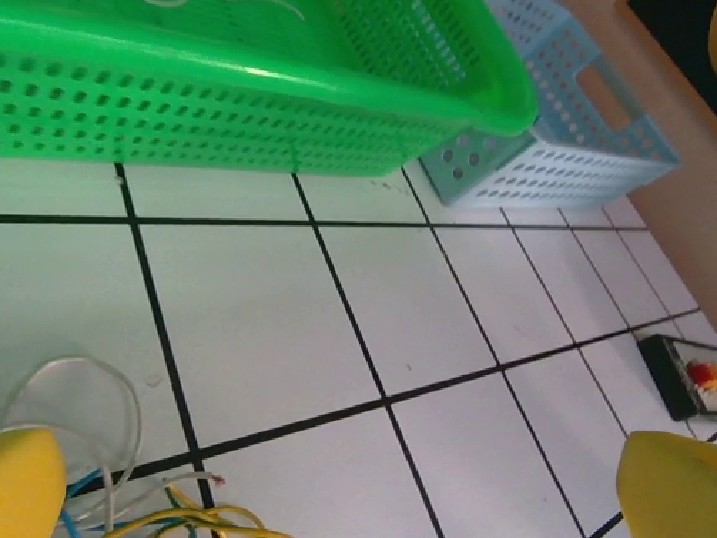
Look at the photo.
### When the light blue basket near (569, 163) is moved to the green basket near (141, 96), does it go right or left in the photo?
Left.

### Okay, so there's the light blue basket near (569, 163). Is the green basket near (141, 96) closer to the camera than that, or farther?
Closer.

